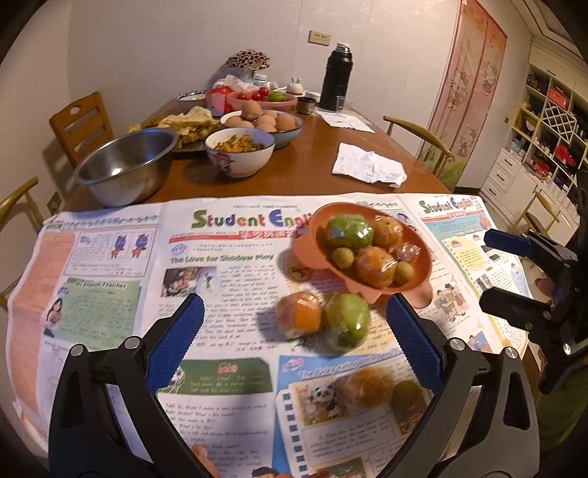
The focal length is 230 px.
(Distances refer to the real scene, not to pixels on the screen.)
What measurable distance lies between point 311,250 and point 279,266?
0.127 feet

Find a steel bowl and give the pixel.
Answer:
[127, 167]

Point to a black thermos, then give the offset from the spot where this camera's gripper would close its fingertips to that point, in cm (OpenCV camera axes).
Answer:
(336, 77), offset (16.5, -63.7, 57.5)

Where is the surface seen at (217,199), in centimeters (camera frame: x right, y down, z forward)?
(-10.4, -4.8, 29.4)

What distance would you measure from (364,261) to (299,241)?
70 millimetres

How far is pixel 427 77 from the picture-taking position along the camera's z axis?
1084 millimetres

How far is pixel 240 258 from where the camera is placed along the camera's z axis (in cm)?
23.8

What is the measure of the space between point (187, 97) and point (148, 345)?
2.753ft

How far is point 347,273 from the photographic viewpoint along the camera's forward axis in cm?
23.7

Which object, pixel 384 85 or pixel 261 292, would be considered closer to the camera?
pixel 261 292

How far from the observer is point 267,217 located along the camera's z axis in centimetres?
28.9

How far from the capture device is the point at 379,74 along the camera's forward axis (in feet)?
3.46

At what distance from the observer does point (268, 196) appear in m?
0.31

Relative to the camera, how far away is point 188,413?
12.2 centimetres

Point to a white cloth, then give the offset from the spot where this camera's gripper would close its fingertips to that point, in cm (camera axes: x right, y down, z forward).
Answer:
(369,167), offset (15.9, -17.5, 31.0)

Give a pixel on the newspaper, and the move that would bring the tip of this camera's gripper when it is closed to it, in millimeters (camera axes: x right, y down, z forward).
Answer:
[110, 294], offset (-195, 29, 47)

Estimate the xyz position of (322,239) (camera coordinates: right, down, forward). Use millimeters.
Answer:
(34, 6, 266)

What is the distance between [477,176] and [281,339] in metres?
3.08

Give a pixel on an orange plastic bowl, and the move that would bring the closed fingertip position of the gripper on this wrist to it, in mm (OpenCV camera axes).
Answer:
(419, 275), offset (146, 13, 101)

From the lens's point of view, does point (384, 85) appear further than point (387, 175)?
Yes

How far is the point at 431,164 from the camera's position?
5.693ft

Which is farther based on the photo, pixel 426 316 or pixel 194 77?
pixel 194 77

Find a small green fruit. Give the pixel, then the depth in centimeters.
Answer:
(408, 397), 14.6 centimeters
